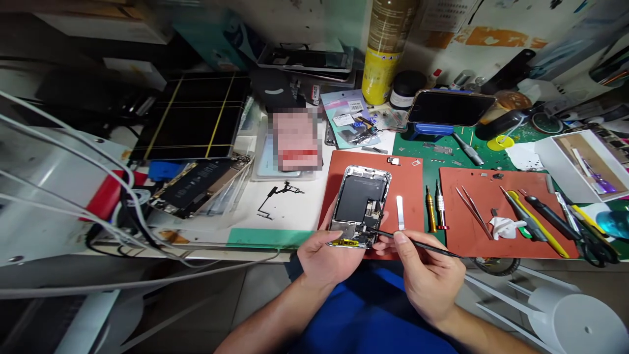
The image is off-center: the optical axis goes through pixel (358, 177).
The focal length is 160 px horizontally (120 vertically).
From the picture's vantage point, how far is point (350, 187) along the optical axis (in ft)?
0.780

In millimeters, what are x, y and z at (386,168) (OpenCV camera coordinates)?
(56, -24, 315)

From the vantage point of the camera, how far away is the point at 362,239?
9.43 inches

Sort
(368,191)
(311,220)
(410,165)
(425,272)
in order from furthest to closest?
1. (410,165)
2. (311,220)
3. (368,191)
4. (425,272)

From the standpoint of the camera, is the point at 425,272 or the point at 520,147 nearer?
the point at 425,272

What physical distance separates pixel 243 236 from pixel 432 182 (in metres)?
0.372

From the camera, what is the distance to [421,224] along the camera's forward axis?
289mm

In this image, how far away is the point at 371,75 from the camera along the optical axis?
295 millimetres

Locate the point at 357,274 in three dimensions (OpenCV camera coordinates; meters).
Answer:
(-0.003, 0.336, 0.409)

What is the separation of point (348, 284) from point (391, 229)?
0.837 feet

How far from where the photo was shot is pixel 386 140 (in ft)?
1.135

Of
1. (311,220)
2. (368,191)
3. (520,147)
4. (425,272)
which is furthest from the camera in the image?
(520,147)

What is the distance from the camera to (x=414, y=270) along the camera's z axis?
0.176 meters

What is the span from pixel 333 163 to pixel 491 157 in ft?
1.166

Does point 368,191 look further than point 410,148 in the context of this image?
No

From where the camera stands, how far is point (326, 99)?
1.105ft

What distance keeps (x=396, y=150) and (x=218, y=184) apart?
33.8 cm

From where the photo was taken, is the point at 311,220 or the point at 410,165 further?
the point at 410,165

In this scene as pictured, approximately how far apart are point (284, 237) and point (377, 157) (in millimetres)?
258

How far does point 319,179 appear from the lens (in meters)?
0.305

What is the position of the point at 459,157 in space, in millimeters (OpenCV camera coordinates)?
(225, -59, 348)

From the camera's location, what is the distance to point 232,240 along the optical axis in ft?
0.866

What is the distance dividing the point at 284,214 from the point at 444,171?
334mm
